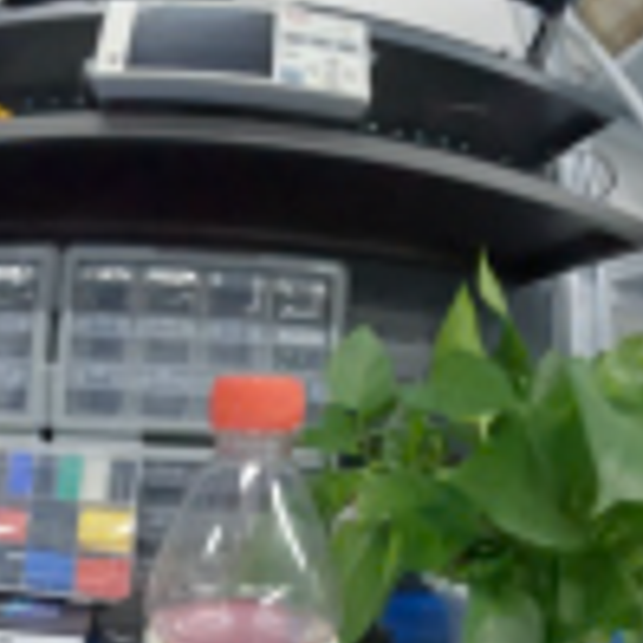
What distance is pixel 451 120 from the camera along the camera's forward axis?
2.629ft

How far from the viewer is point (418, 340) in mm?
850

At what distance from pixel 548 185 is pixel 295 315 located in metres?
0.300

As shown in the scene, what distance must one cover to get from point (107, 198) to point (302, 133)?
24.0 centimetres

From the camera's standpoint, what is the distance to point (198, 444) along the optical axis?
0.556 m

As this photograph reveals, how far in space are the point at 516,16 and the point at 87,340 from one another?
1.089 metres

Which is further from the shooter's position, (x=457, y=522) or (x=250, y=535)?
(x=457, y=522)

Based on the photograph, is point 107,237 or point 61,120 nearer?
point 61,120

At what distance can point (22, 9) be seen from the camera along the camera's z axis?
516 millimetres

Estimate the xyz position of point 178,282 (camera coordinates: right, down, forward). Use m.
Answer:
(-0.143, -0.043, 0.568)

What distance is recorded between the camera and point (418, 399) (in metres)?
0.391

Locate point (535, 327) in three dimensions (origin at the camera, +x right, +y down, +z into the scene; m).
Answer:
(0.408, -0.005, 1.033)

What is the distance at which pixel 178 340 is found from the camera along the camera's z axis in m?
0.560

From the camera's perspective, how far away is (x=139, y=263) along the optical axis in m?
0.559

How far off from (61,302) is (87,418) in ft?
0.402

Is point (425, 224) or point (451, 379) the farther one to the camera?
point (425, 224)

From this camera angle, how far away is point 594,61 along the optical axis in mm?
848
